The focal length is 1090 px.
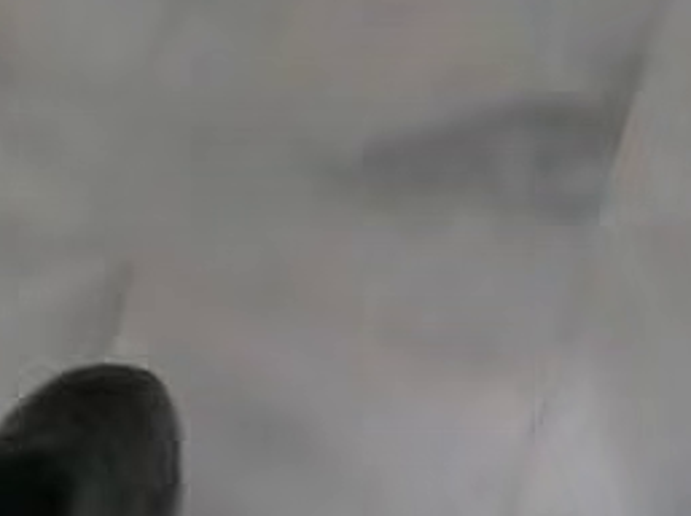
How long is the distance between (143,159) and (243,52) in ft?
0.351

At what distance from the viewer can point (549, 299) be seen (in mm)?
682

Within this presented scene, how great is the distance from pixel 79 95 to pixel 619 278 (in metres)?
0.410

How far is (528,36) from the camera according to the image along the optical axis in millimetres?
771

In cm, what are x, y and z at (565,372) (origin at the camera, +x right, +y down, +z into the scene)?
(13.6, 7.1, 66.1)

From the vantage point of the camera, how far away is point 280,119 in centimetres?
78.1

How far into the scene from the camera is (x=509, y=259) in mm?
697

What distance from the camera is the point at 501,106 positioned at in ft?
2.465

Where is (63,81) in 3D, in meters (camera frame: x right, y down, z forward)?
(-0.206, -0.128, 0.814)

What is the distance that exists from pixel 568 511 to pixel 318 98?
1.110 feet

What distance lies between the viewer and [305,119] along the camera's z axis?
77.8cm

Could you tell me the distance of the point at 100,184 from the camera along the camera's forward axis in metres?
0.784

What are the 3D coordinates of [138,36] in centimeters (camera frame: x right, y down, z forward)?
(-15.2, -16.2, 81.8)

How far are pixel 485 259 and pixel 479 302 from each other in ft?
0.099

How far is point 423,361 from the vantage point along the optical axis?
0.678 m

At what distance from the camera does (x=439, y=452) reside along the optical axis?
65.4 cm
